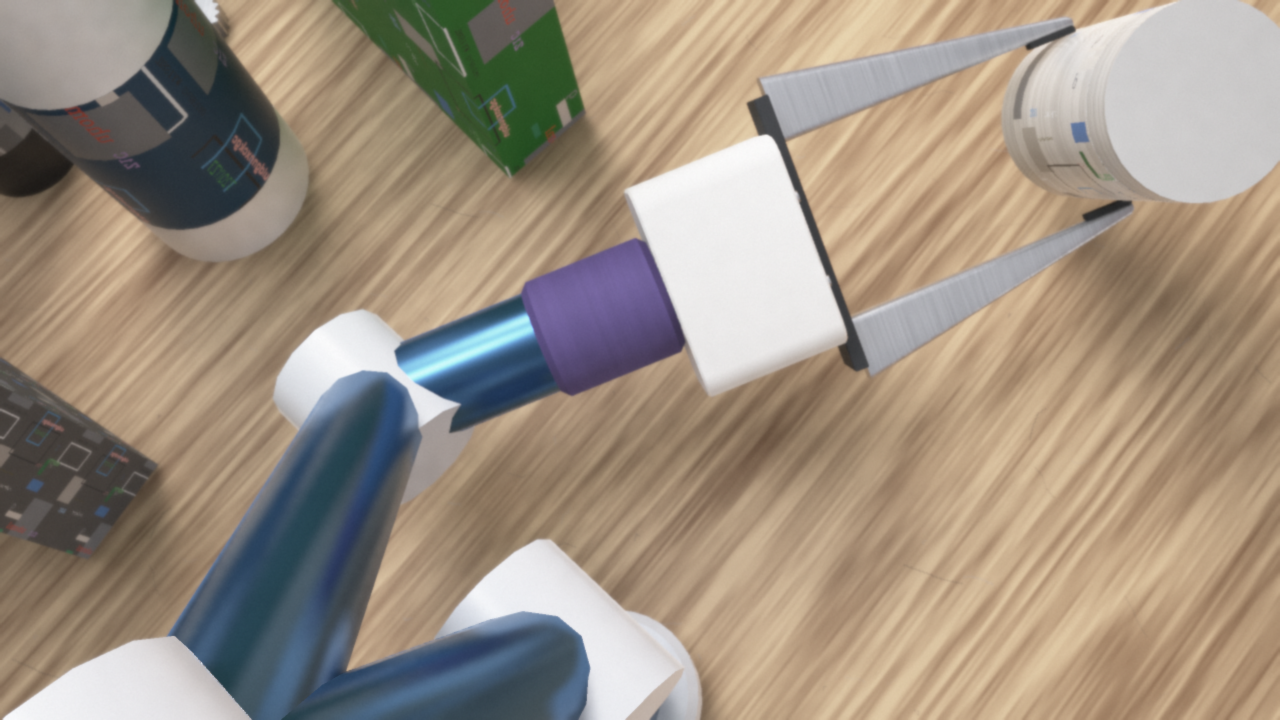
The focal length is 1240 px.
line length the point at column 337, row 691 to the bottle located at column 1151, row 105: 320 millimeters
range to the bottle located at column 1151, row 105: 415 millimeters
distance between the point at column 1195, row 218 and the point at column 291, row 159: 443 millimeters
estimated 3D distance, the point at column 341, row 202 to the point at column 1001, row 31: 340 millimeters
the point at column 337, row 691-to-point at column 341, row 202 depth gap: 375 millimeters
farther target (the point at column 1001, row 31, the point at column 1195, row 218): The point at column 1195, row 218
